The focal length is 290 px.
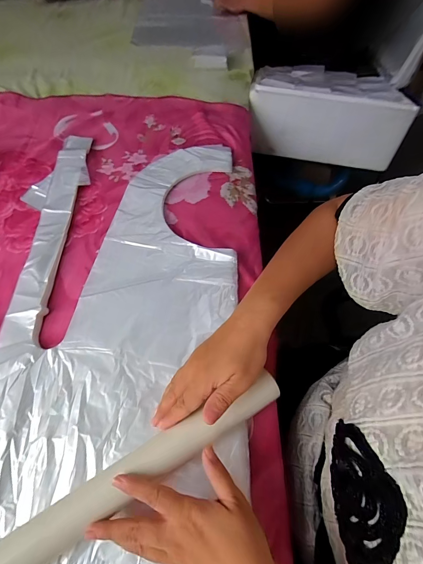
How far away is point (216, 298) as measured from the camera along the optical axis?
1.352ft

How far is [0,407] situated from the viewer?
0.319 meters

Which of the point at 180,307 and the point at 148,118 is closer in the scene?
the point at 180,307

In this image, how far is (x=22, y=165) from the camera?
0.523m

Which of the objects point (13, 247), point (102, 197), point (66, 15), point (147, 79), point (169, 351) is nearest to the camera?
point (169, 351)

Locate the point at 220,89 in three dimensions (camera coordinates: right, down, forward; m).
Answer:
(0.018, -0.436, 0.680)

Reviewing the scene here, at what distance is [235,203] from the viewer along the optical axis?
1.693 feet

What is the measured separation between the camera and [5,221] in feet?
1.526

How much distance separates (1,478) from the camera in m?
0.288

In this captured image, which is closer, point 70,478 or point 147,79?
point 70,478

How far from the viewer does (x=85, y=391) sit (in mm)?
339

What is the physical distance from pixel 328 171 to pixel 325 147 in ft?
0.294

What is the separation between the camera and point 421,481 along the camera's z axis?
0.192m

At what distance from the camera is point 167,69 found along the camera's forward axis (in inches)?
26.51

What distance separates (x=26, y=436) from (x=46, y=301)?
0.553 ft

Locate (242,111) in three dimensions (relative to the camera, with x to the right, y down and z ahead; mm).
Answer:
(63, -363, 642)

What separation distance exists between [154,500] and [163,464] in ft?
0.106

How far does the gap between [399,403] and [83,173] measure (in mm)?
551

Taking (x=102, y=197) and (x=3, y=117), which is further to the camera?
(x=3, y=117)

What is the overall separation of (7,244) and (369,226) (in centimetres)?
50.0

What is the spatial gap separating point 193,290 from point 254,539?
27.6 centimetres

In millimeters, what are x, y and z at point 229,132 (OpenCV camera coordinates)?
(34, -299, 600)

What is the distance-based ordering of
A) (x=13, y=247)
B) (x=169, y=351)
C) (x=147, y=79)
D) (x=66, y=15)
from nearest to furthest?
1. (x=169, y=351)
2. (x=13, y=247)
3. (x=147, y=79)
4. (x=66, y=15)
